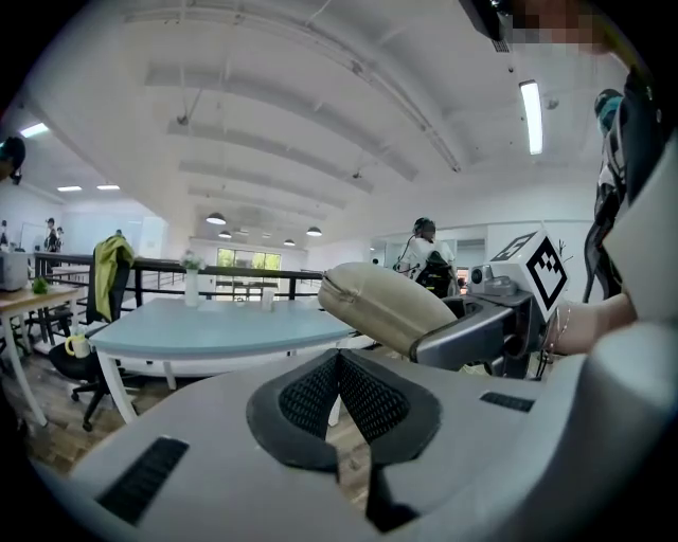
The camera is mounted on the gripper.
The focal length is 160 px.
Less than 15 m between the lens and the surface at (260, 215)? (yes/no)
yes

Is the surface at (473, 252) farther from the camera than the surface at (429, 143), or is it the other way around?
the surface at (473, 252)

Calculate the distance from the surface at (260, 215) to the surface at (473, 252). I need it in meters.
7.88 m

